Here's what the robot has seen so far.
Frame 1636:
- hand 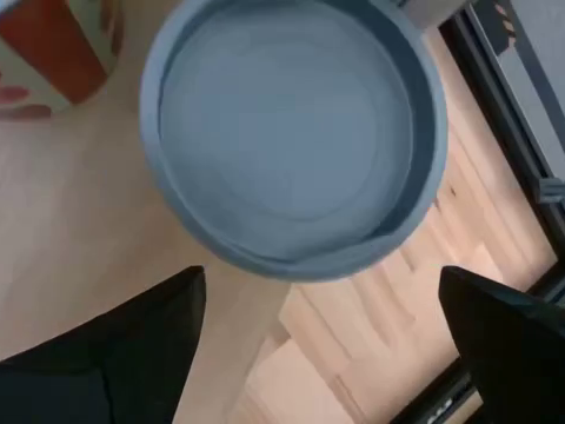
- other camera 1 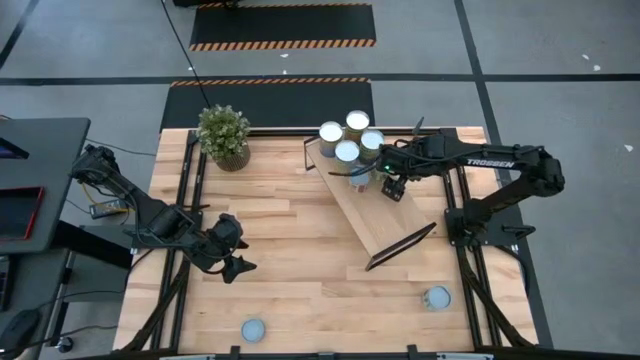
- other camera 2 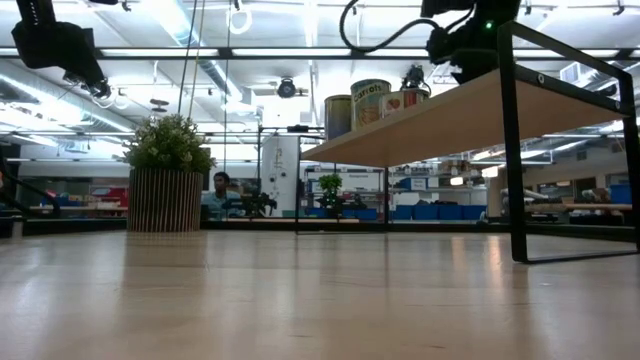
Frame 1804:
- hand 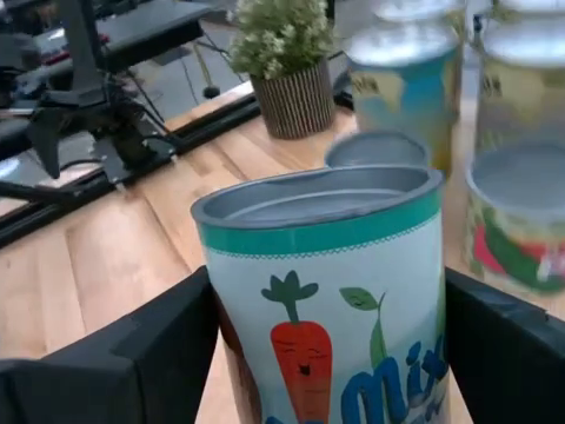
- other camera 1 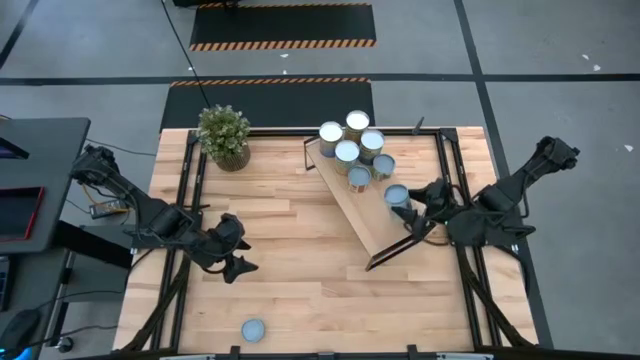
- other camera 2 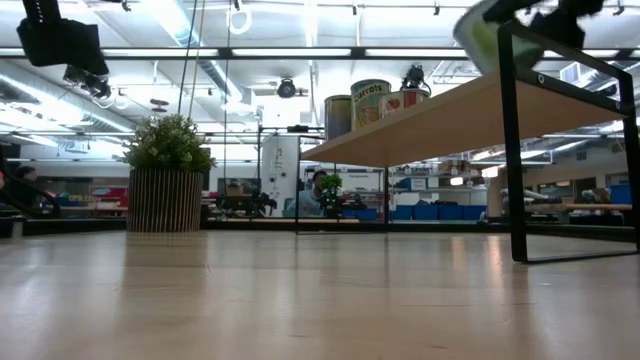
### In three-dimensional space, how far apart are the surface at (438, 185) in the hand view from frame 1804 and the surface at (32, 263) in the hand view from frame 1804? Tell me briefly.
Around 655 millimeters, point to point.

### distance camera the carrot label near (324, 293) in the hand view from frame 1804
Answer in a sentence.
The camera is 72 millimeters from the carrot label near (324, 293) in the hand view from frame 1804.

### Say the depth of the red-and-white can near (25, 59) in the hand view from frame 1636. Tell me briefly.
Roughly 81 millimeters from the viewpoint.

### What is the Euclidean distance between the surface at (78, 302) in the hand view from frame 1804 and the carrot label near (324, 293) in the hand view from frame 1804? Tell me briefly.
Roughly 508 millimeters.

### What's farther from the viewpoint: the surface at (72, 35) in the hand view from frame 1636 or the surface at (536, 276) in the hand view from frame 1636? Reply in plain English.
Probably the surface at (536, 276) in the hand view from frame 1636.

